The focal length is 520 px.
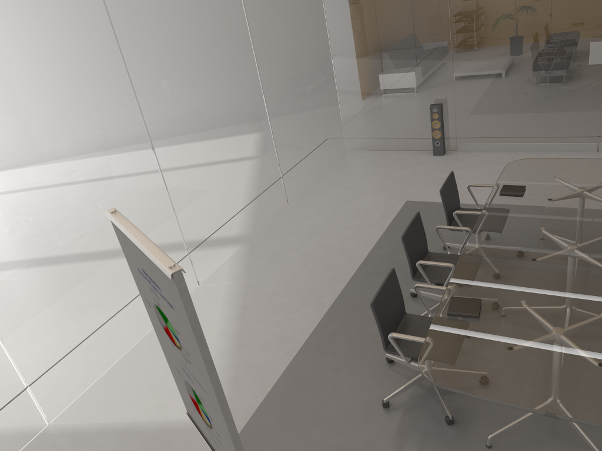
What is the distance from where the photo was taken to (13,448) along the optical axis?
12.4ft

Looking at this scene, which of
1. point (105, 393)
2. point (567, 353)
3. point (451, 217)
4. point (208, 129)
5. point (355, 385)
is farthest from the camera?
point (208, 129)

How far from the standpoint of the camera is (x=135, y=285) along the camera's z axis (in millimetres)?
4652

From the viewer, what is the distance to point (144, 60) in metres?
4.55

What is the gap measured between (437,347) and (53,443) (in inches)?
114

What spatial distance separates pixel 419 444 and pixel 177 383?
172 centimetres

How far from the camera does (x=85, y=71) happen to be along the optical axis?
13.3 feet

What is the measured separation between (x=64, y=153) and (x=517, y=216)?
11.4 feet

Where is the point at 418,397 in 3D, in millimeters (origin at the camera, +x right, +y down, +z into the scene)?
(805, 1174, 3560)

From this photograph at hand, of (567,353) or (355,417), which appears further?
(355,417)

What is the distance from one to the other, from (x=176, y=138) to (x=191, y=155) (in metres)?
0.26

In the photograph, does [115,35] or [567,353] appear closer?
[567,353]

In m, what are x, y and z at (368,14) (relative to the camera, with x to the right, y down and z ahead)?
(0.90, -2.82, 6.95)

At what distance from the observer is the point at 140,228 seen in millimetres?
4651

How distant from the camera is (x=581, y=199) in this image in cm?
405

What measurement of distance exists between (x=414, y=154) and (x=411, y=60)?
129cm

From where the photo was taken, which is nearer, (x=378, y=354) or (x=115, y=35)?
(x=378, y=354)

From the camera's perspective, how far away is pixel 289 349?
425 cm

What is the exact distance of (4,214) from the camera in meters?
3.59

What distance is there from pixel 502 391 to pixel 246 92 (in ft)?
14.1

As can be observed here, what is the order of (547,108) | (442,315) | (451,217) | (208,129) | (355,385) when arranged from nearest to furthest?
(442,315)
(355,385)
(451,217)
(208,129)
(547,108)

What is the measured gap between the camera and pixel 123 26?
432 centimetres

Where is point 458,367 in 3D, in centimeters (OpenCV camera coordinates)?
(84, 76, 276)
